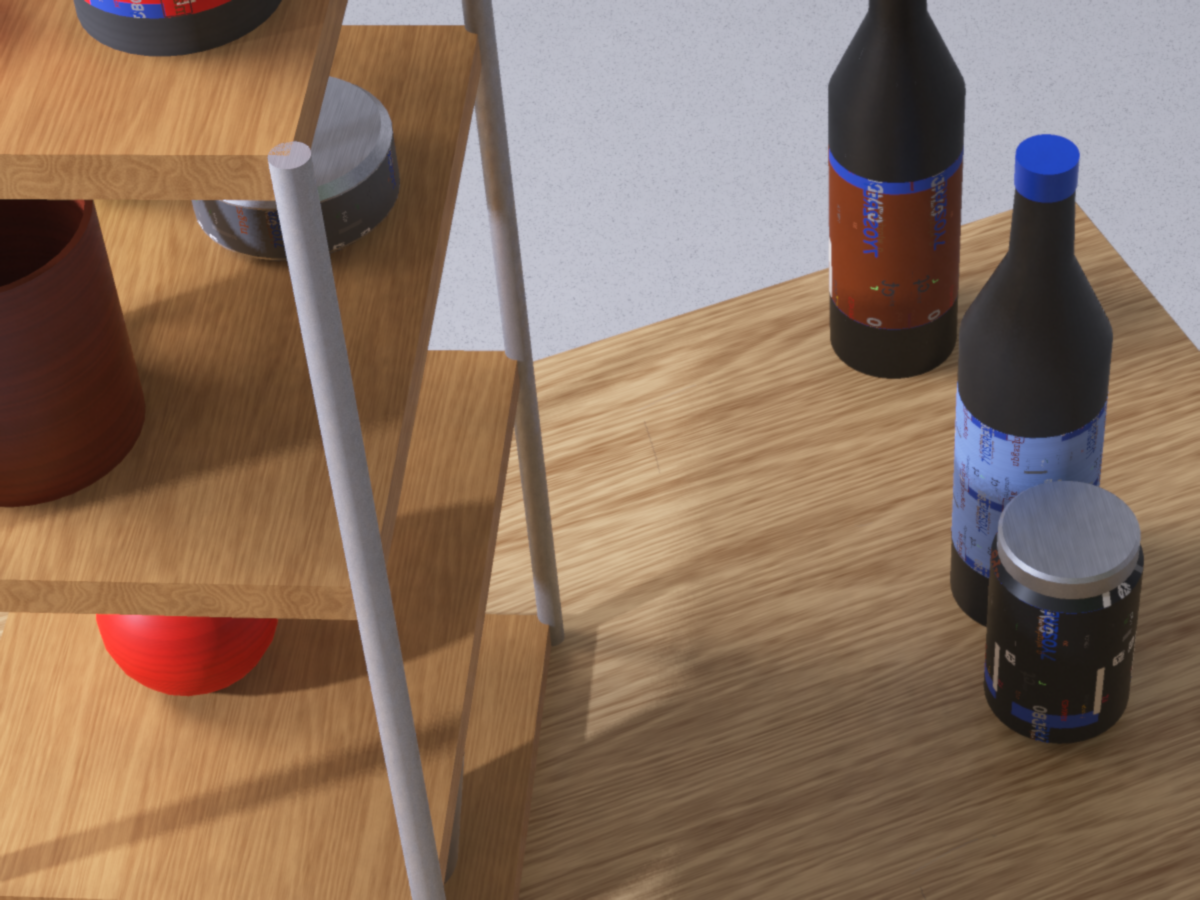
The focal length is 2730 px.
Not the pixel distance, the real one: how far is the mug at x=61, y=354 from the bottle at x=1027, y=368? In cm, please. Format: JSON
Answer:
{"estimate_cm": 54}
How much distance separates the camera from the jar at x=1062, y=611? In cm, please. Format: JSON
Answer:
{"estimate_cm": 134}
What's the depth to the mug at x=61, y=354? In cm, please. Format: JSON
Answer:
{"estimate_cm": 97}
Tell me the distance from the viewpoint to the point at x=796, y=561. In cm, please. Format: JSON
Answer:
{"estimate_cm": 152}
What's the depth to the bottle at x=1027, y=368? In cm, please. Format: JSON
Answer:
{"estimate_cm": 133}
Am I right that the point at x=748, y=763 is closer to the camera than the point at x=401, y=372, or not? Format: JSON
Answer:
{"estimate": false}
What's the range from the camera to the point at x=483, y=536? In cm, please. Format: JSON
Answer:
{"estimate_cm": 125}
